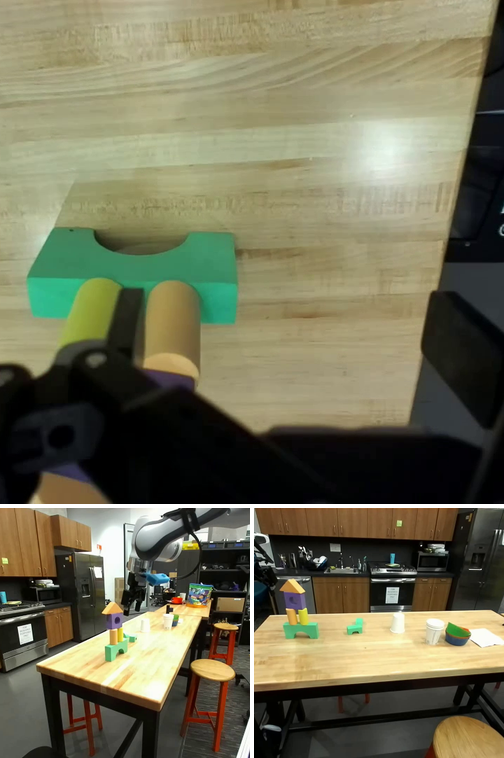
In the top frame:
whats closer to the camera the spot at pixel (398, 162) or the spot at pixel (26, 383)
(A) the spot at pixel (398, 162) (B) the spot at pixel (26, 383)
Answer: (B)
whats closer to the camera the spot at pixel (479, 44) or the spot at pixel (460, 436)
(A) the spot at pixel (460, 436) (B) the spot at pixel (479, 44)
Answer: (B)
whats closer to the camera the spot at pixel (393, 190) or the spot at pixel (44, 50)
(A) the spot at pixel (393, 190) (B) the spot at pixel (44, 50)
Answer: (B)
Is the spot at pixel (166, 222) more distant from the camera than 76 cm?
(A) No (B) Yes
Answer: (A)
